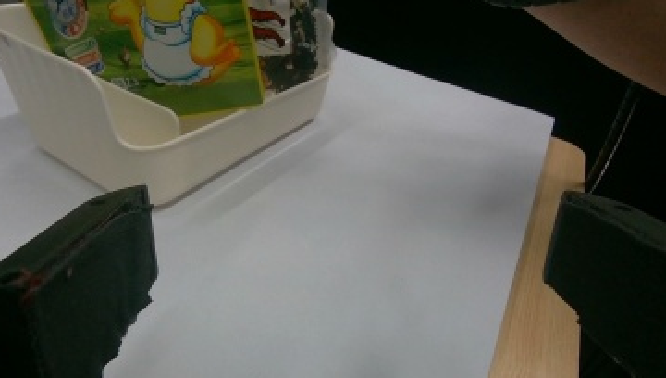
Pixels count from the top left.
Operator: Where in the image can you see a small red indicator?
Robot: I can't find the small red indicator in this picture.
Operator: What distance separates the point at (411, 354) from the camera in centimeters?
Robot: around 20.2 centimeters
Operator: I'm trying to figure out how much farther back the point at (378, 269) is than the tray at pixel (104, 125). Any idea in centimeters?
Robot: around 3.9 centimeters
